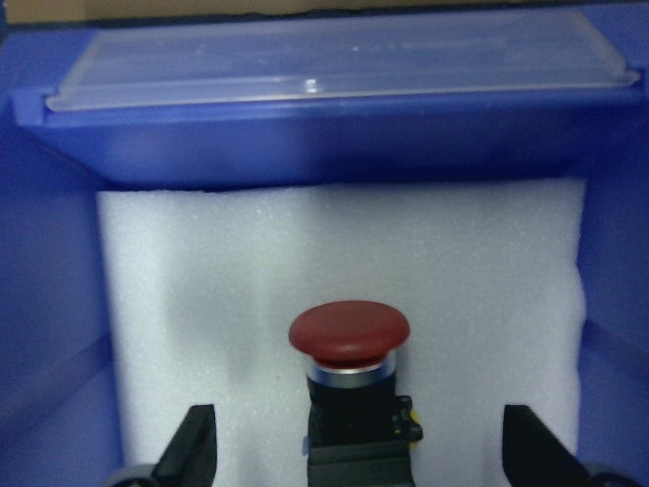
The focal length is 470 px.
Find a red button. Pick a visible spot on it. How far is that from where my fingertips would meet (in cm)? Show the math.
Where the fingertips would meet: pixel (363, 414), depth ≈ 16.0 cm
Red button: pixel (350, 336), depth ≈ 14.0 cm
Forward = object depth - fingertip depth = 14.0 - 16.0 = -2.0 cm
Right of the fingertips ≈ -0.6 cm
Down from the fingertips ≈ -3.0 cm
Distance = √(forward² + right² + down²) = √((-2.0)² + (-0.6)² + (-3.0)²) = 3.7 cm
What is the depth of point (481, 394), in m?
0.18
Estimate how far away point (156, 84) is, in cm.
12.7
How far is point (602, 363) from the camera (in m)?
0.16
